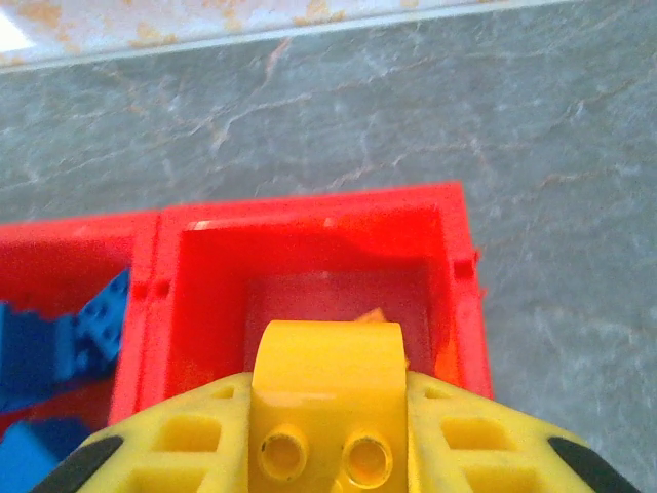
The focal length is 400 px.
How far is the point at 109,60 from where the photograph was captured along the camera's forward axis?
0.314 meters

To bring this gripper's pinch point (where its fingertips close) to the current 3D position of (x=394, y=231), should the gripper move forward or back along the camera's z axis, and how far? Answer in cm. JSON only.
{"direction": "forward", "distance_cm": 7.4}

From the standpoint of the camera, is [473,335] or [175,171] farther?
[175,171]

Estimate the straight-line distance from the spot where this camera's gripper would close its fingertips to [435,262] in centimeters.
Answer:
8.8

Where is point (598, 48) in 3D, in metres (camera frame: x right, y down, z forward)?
(0.171, -0.125, 0.255)

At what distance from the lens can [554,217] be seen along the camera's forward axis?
22.1 cm

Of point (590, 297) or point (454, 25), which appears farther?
point (454, 25)

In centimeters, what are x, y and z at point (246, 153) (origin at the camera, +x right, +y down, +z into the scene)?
(-5.6, -5.9, 26.4)

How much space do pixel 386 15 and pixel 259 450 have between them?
31.2cm

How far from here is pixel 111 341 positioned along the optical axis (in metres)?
0.184

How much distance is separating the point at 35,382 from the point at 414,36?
11.81 inches

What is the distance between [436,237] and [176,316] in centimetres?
10.3

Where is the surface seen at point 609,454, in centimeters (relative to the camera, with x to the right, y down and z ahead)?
(12.5, 9.6, 18.0)

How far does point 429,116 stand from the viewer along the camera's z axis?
0.254 meters

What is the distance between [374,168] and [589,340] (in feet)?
0.483

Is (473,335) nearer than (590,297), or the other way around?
(473,335)

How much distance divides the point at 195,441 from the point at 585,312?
201 mm

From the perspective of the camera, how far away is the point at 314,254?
191 mm

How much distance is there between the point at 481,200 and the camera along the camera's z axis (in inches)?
9.06

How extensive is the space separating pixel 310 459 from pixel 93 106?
317 mm

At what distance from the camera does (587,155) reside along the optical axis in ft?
0.757

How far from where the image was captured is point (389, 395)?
0.254 feet

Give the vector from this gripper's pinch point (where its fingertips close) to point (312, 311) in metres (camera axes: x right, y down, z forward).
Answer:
(-0.011, 0.002, 0.126)

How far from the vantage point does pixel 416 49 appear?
275 millimetres

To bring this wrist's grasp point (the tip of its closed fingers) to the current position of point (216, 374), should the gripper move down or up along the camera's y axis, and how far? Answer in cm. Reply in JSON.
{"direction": "down", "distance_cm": 2.3}

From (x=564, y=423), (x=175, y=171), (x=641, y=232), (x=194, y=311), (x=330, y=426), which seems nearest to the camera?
(x=330, y=426)

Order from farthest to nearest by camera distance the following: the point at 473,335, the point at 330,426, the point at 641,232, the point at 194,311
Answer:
the point at 641,232 → the point at 194,311 → the point at 473,335 → the point at 330,426
